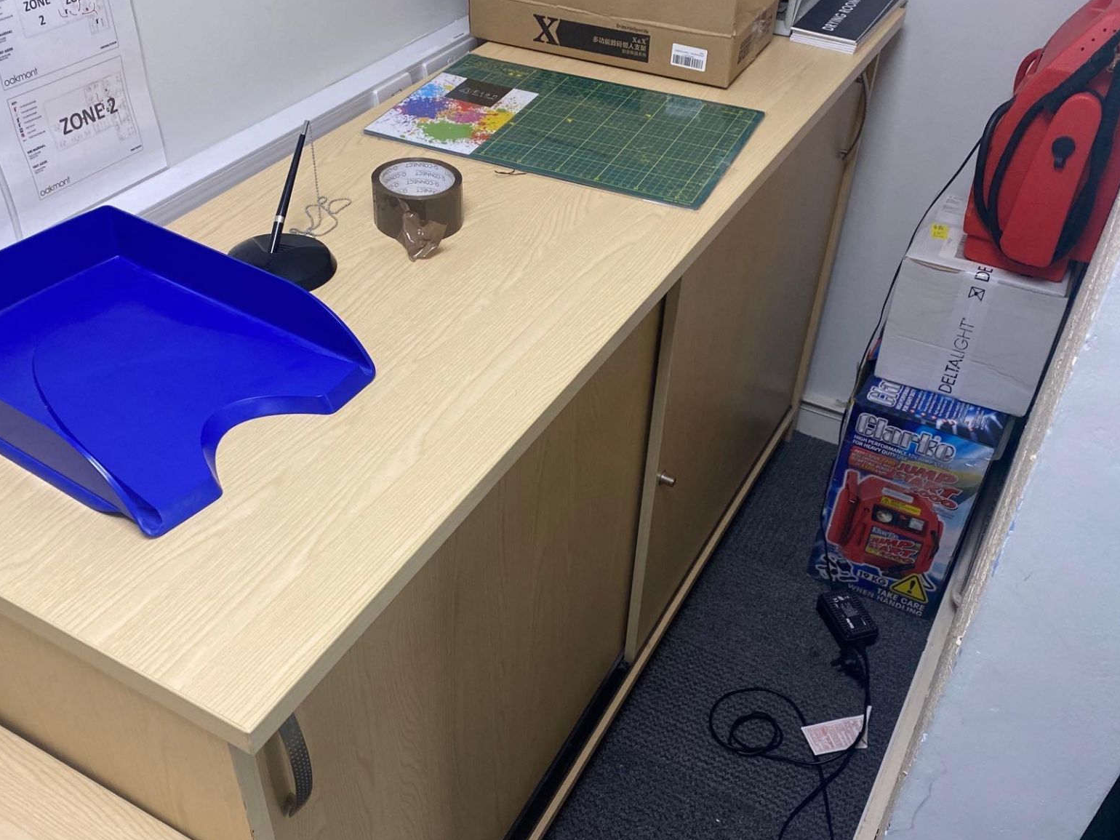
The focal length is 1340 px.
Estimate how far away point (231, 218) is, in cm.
128.1
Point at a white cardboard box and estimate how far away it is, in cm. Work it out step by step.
Position in the image: (969, 320)
Edge pixels: (916, 238), (1025, 412)
Size in pixels = √((1025 - 916)² + (412 - 238)²) = 205 px
Actual size ≈ 26.3 cm
Depth = focal length · actual size / size in pixels = 1340 · 26.3 / 205 = 171.9 cm
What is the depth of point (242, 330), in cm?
114.1
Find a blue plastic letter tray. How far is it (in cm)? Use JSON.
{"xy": [116, 358], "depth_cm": 109.9}
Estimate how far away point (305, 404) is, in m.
1.084
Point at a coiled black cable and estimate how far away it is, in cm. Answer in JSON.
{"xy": [777, 739], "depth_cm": 172.1}
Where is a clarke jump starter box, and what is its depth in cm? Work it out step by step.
Position in the image: (902, 492)
Edge pixels: (868, 595), (935, 393)
Size in pixels = √((935 - 868)² + (595 - 393)²) = 213 px
Actual size ≈ 29.1 cm
Depth = focal length · actual size / size in pixels = 1340 · 29.1 / 213 = 183.1 cm
